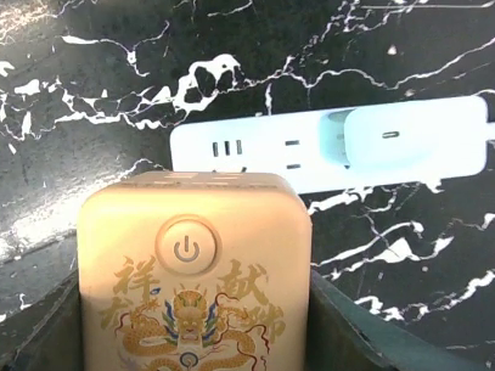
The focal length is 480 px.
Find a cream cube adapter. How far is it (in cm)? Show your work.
Position in the image: (193, 290)
Edges: (79, 289), (307, 295)
Apparent size = sqrt((307 - 79)**2 + (295 - 289)**2) = 228 px
Actual size ~ 5.5 cm
Distance = focal length * actual size / apparent size = 480 * 5.5 / 228 = 11.6 cm
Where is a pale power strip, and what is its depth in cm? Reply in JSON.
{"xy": [331, 146], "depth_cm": 25.1}
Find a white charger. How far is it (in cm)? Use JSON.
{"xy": [393, 139], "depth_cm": 21.5}
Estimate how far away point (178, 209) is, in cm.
11.0
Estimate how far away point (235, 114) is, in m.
0.278
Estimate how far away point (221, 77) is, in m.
0.273
